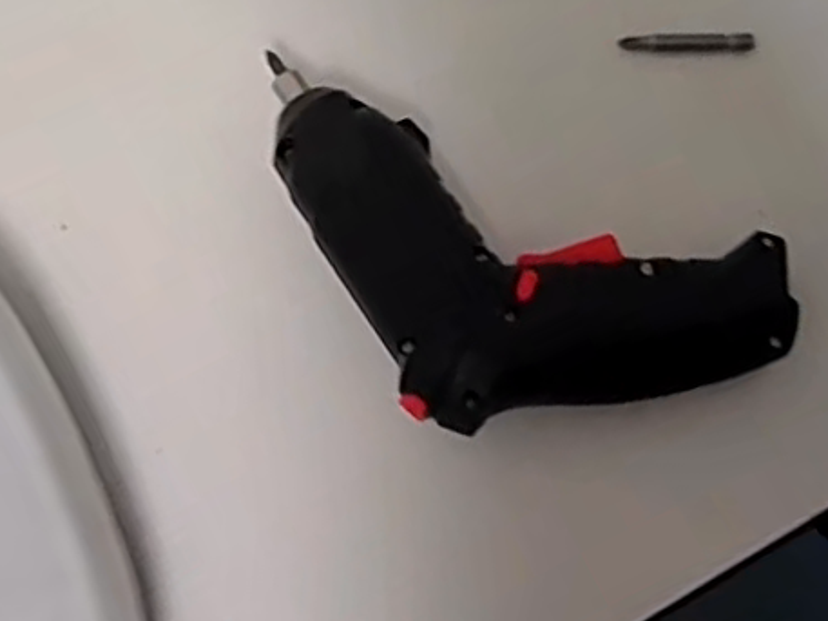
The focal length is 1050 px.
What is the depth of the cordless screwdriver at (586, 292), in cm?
33.4
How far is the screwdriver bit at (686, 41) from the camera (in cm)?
37.3
